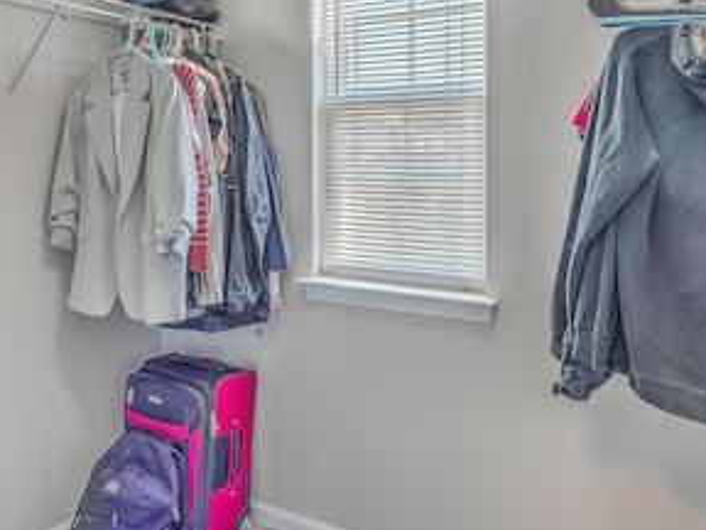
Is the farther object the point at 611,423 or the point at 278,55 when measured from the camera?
the point at 278,55

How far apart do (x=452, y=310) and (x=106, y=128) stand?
1266mm

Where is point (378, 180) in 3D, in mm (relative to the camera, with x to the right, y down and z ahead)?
(87, -305, 2219)

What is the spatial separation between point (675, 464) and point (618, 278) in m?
0.82

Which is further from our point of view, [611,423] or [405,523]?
[405,523]

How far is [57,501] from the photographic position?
7.94ft

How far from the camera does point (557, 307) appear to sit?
1411 mm

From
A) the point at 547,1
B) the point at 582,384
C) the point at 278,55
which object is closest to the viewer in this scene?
the point at 582,384

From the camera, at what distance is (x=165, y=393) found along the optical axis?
237cm

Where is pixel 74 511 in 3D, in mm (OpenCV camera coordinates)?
(-1002, 857, 2484)

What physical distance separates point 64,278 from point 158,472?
74cm

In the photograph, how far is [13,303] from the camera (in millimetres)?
2162

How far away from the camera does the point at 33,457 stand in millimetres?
2317

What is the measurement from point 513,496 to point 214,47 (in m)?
1.85

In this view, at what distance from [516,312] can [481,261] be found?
19 cm

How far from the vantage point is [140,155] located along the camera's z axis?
2044mm

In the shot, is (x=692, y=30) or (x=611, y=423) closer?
(x=692, y=30)

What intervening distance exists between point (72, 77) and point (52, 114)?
0.16 metres

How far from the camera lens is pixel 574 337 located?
1.34m

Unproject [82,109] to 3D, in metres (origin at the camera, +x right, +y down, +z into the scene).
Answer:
(-0.93, -0.54, 2.15)

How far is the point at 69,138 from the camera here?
216cm

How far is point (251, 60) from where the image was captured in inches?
92.5

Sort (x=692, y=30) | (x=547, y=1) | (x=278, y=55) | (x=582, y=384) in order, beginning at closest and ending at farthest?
1. (x=692, y=30)
2. (x=582, y=384)
3. (x=547, y=1)
4. (x=278, y=55)
